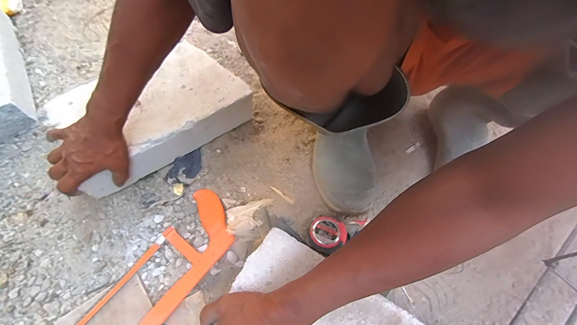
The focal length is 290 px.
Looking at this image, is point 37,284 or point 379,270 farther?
point 37,284

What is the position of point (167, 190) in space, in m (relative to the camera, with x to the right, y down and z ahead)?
(-0.225, 0.051, 0.537)

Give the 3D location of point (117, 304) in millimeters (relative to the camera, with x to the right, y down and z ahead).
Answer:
(-255, 212, 434)

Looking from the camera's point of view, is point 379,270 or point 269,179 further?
point 269,179

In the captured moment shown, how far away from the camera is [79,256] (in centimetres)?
47.4

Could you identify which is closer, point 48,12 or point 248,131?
point 248,131

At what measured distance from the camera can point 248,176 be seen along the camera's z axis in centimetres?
54.7

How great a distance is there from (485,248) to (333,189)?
0.824 feet

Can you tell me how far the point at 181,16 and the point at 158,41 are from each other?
4.1cm

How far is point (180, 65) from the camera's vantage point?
56.2 cm

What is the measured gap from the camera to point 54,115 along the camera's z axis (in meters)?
0.51

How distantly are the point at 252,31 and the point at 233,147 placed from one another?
0.43m

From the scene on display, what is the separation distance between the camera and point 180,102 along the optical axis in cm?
52.9

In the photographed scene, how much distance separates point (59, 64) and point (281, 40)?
0.75 meters

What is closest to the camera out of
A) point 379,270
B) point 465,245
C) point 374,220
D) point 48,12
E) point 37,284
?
point 465,245

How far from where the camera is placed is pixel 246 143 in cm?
59.1

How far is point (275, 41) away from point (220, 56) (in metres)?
0.59

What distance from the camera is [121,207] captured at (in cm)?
51.1

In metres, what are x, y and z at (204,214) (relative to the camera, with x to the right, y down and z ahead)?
(-0.144, 0.089, 0.493)

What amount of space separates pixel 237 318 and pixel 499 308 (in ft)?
1.33

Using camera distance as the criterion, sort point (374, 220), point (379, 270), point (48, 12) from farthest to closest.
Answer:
point (48, 12), point (374, 220), point (379, 270)

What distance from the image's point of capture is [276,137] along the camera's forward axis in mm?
586

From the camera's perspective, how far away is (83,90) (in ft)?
1.77
